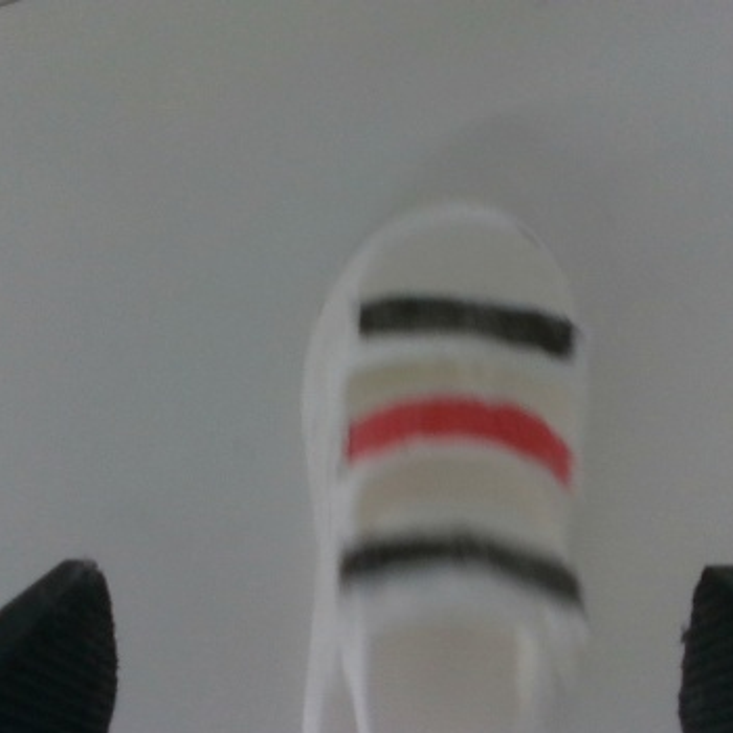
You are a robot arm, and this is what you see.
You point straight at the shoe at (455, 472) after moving 1.3 cm right and 0.0 cm up.
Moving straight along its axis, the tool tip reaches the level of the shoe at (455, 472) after 4.8 cm.
